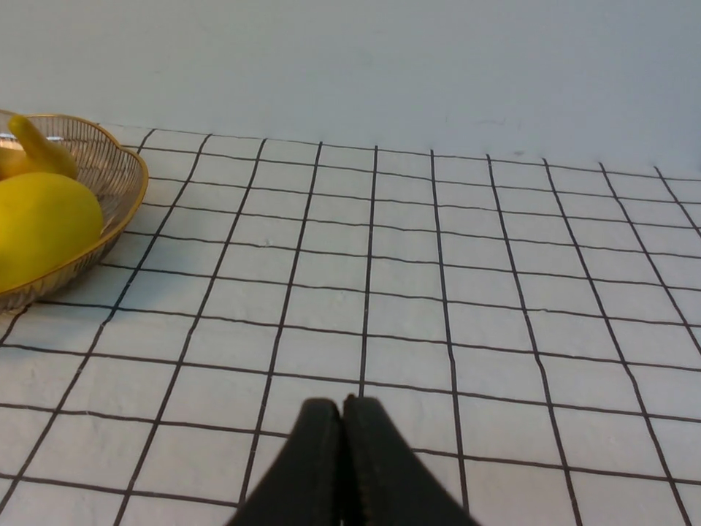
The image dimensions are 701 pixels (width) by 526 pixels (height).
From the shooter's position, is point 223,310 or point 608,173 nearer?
point 223,310

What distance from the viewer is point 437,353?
0.37 m

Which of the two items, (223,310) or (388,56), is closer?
(223,310)

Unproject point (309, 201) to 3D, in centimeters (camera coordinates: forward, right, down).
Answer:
(49.8, -3.1, -4.6)

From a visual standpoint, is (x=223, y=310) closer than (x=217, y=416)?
No

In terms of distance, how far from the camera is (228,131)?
22.84 inches

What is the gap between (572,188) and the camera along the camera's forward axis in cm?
55.2

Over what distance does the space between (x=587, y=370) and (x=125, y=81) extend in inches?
16.70

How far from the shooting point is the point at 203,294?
39.3 centimetres

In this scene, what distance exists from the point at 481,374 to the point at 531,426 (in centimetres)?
3.9

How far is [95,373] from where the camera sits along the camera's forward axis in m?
0.33

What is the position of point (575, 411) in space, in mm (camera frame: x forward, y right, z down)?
(345, 115, 76)

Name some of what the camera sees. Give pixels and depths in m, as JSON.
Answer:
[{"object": "plate", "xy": [123, 183], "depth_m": 0.438}]

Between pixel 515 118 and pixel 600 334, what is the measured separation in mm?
239

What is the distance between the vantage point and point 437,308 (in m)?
0.40

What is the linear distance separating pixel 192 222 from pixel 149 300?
8.9 cm

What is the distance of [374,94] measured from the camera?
55.9cm

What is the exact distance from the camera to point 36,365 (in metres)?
0.33
